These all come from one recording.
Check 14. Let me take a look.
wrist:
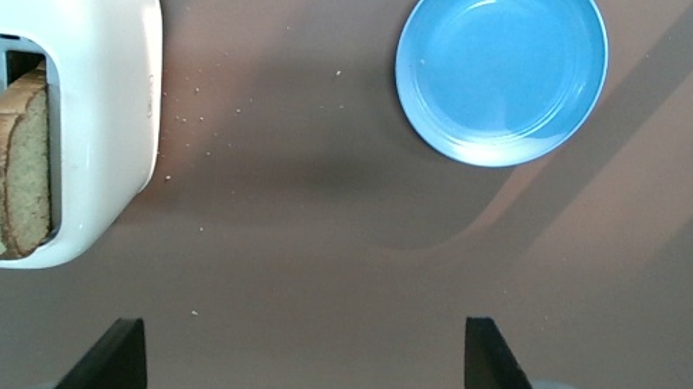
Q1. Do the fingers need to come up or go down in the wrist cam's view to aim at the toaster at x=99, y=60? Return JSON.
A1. {"answer": "up"}

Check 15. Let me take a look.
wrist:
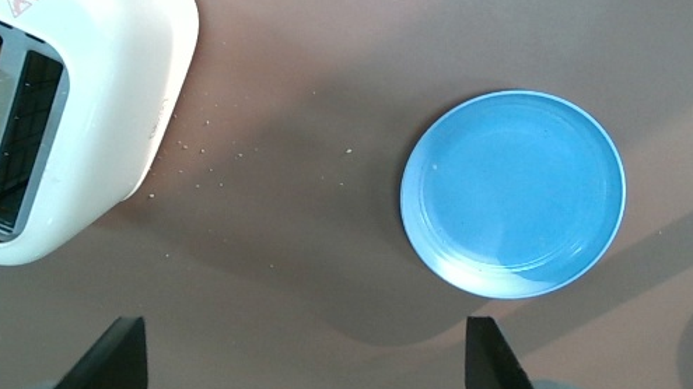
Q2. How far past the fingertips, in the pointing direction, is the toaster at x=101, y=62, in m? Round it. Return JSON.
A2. {"answer_m": 0.18}

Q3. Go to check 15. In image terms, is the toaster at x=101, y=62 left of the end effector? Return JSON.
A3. {"answer": true}

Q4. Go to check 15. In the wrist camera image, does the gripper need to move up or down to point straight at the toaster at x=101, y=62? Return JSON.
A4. {"answer": "up"}

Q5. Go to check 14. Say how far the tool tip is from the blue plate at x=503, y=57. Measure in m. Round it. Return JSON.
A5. {"answer_m": 0.41}

